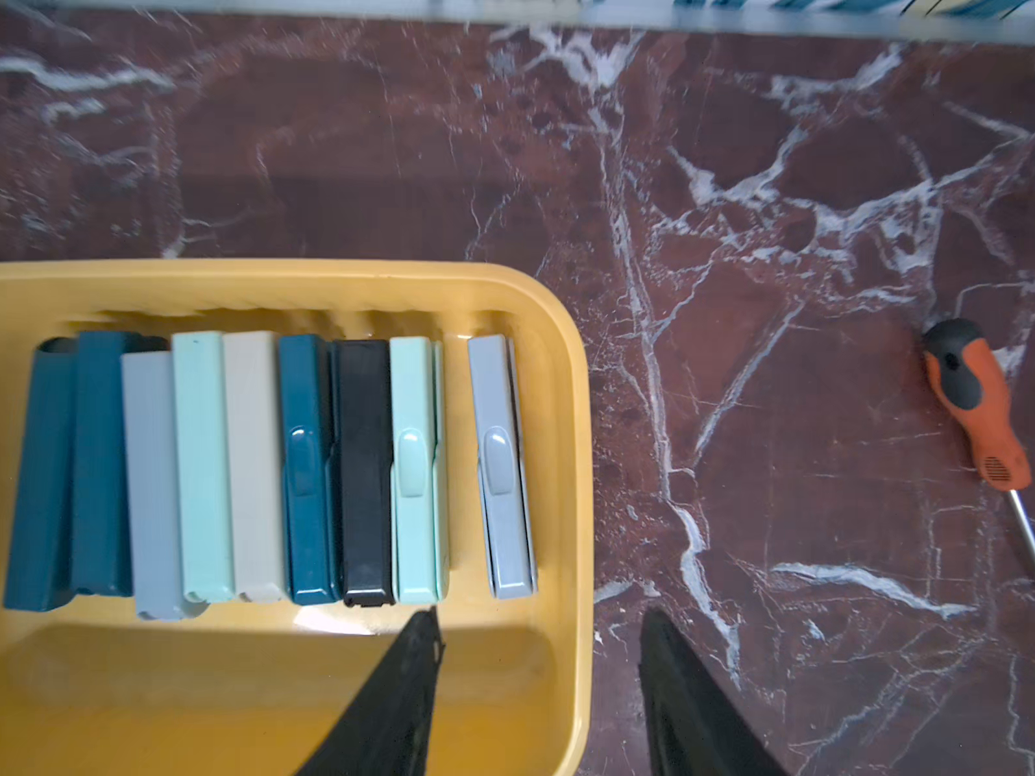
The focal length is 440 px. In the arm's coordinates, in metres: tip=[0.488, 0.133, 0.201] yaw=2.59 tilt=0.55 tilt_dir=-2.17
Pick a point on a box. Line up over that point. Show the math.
Box: at (572, 417)
Spot straight below the gripper: (530, 502)
Error right in the picture ≈ 0.020 m
Error up in the picture ≈ 0.044 m
Picture right, in the arm's axes = (cos(yaw), sin(yaw)) = (cos(2.59), sin(2.59)) = (-0.852, 0.524)
Picture up, in the arm's axes = (-sin(yaw), cos(yaw)) = (-0.524, -0.852)
Move = error right * picture right + error up * picture up = 0.020 * (-0.852, 0.524) + 0.044 * (-0.524, -0.852) = (-0.040, -0.027) m
Target = tip + move = (0.488, 0.133) + (-0.040, -0.027) = (0.448, 0.106) m
Distance to move = sqrt((-0.040)^2 + (-0.027)^2) = 0.048 m
Lined up already (within 0.02 m)? 0.048 >= 0.02, so no
